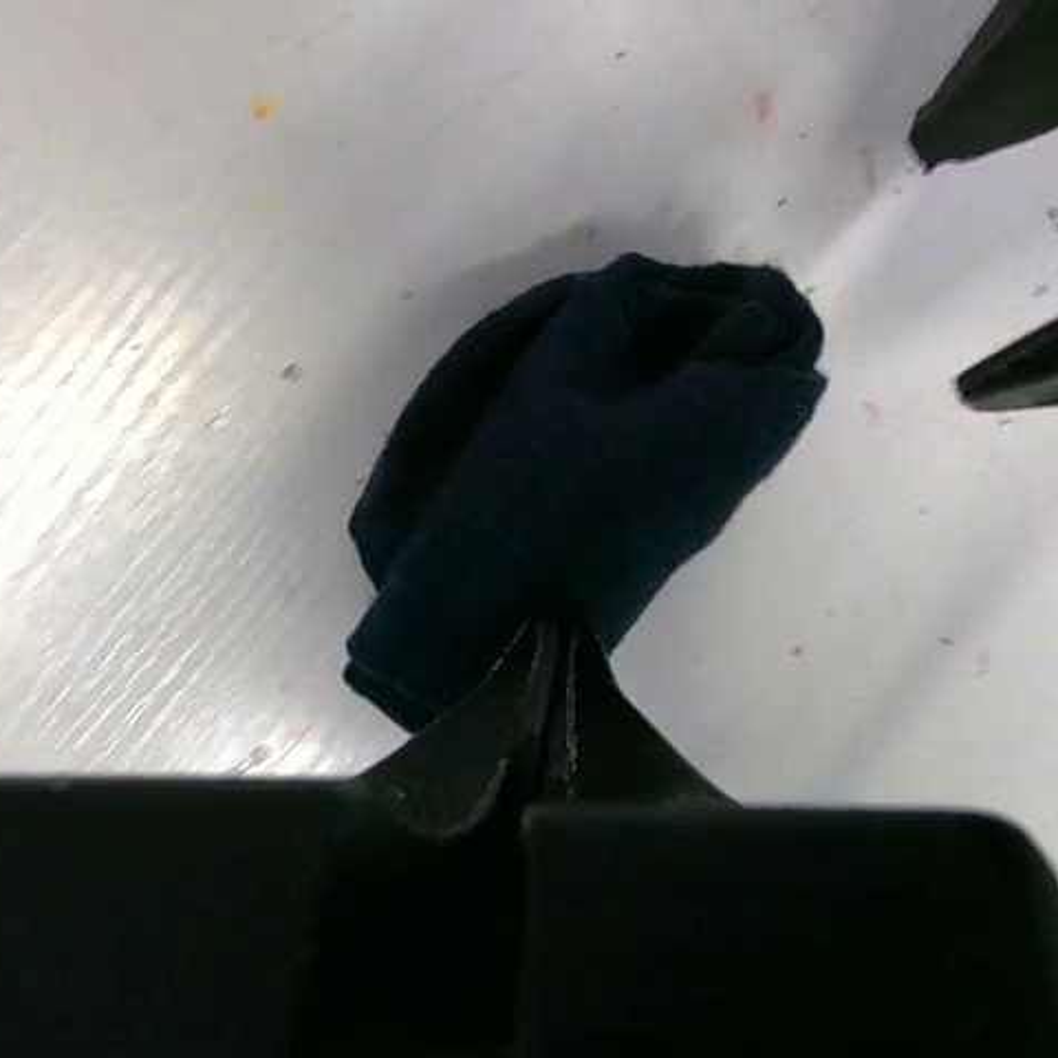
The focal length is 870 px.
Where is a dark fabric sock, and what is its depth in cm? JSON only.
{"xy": [589, 435], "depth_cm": 13.5}
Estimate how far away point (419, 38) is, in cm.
14.6
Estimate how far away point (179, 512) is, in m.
0.15
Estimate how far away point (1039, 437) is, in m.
0.21
